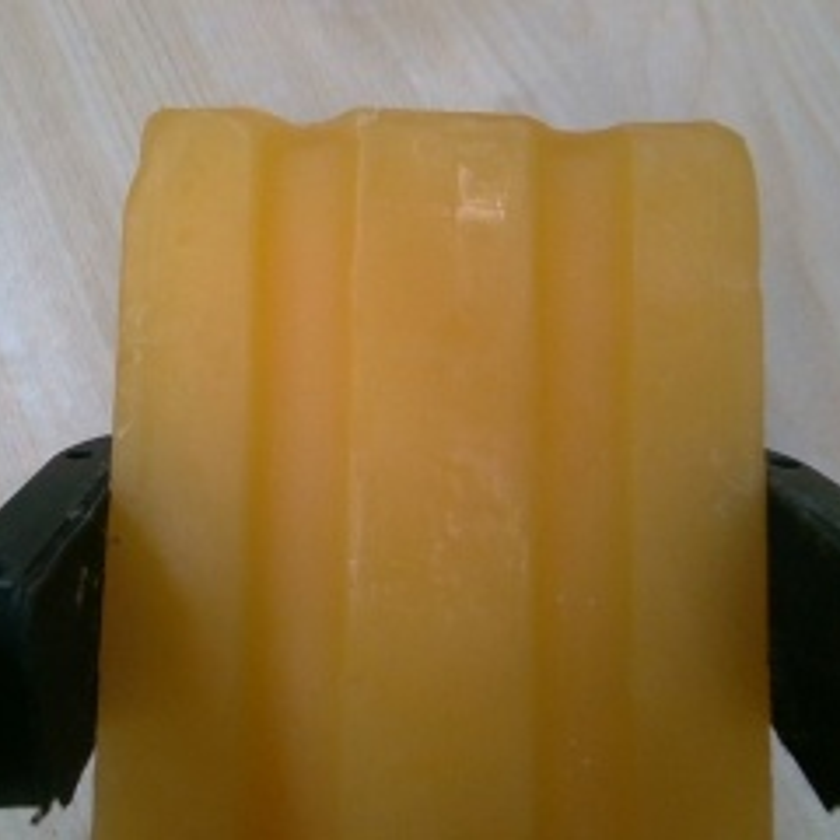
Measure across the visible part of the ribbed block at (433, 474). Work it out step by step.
Real span ≈ 6.9 cm
Edges: (113, 474), (764, 474)
Apparent span = 764 - 113 = 651 px
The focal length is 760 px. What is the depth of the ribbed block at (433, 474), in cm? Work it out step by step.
Depth = focal length * real span / apparent span = 760 * 6.9 / 651 = 8.1 cm
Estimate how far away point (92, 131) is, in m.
0.15
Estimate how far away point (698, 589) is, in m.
0.08
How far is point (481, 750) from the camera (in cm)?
7.6
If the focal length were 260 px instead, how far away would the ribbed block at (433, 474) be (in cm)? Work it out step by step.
Depth = focal length * real span / apparent span = 260 * 6.9 / 651 = 2.8 cm
